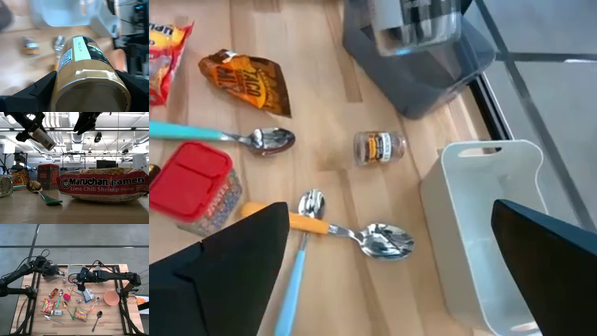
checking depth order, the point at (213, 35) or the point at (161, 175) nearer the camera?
Should be the point at (161, 175).
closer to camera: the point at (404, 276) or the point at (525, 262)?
The point at (525, 262), I think.
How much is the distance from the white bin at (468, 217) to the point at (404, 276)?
The distance is about 11.6 cm.
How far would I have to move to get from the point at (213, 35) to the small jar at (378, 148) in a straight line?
Somewhere around 28.1 cm.
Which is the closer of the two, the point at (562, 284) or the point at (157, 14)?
That would be the point at (562, 284).
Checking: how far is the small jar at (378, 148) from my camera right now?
It's roughly 35.9 cm from the lens.
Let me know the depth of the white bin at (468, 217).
Roughly 39.3 cm from the viewpoint.
